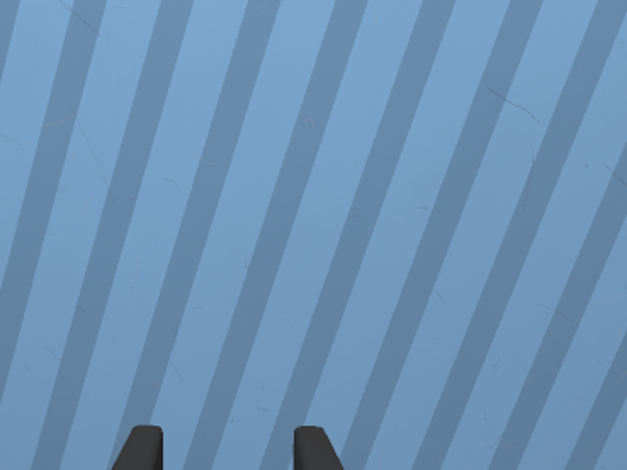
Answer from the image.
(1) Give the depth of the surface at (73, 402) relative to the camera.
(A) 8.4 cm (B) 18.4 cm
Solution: B
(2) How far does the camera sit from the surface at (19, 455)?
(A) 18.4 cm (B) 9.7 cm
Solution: A
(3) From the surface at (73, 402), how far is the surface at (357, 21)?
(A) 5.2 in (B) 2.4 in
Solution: A
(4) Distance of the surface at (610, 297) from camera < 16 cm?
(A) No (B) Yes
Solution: A
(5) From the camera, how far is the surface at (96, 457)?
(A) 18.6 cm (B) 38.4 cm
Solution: A
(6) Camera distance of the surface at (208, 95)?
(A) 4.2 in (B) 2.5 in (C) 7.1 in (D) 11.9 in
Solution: C
